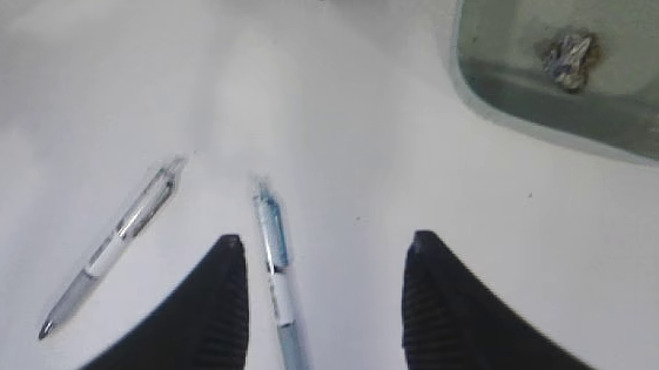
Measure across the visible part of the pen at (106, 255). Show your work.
Real size ≈ 15.1 cm
Endpoints: (41, 339), (183, 159)
Size in pixels = √((183 - 41)² + (339 - 159)²) = 229 px
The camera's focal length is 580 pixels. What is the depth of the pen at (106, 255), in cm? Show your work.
Depth = focal length × real size / size in pixels = 580 × 15.1 / 229 = 38.2 cm
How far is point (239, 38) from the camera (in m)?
0.401
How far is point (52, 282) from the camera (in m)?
0.395
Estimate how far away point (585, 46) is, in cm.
35.5
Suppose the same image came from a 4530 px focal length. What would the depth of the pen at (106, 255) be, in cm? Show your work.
Depth = focal length × real size / size in pixels = 4530 × 15.1 / 229 = 298.7 cm
